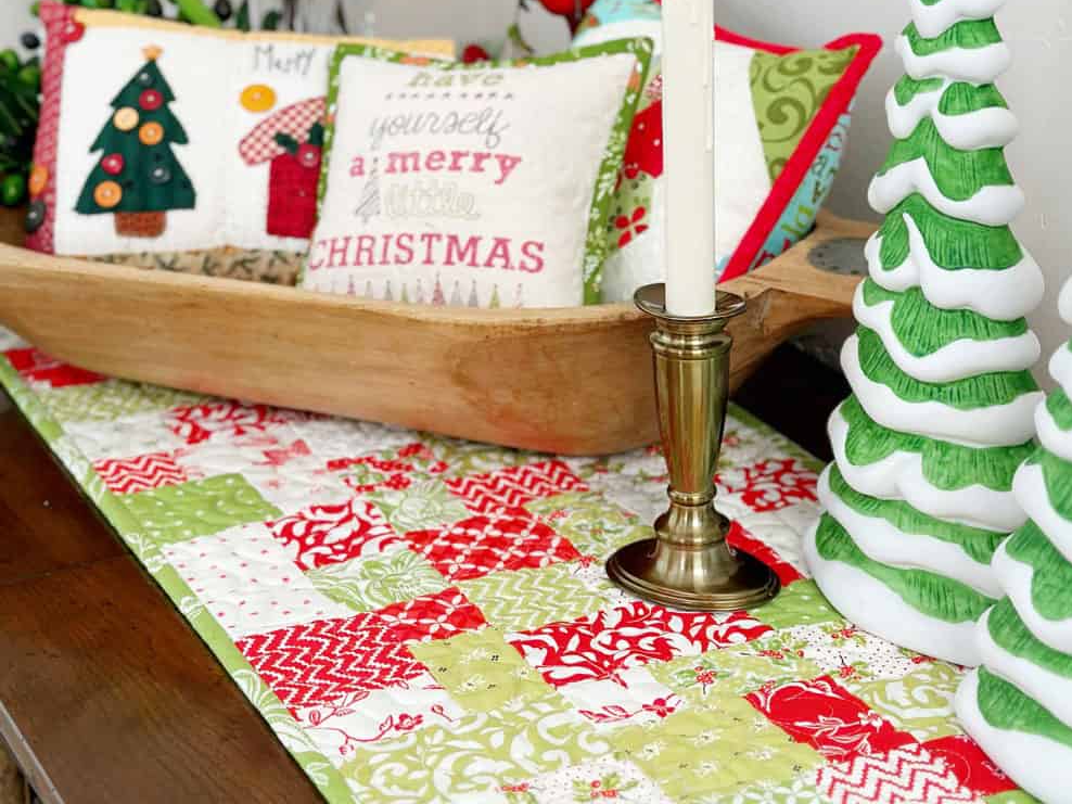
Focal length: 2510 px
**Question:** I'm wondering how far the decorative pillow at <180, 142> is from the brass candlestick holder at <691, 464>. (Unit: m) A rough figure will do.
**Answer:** 0.35

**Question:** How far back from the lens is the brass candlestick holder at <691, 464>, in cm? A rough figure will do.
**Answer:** 94

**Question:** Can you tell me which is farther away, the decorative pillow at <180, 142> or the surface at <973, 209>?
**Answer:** decorative pillow at <180, 142>

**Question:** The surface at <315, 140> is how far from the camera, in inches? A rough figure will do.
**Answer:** 46

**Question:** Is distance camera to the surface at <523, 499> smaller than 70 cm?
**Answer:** no

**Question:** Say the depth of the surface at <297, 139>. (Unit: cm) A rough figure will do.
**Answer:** 117

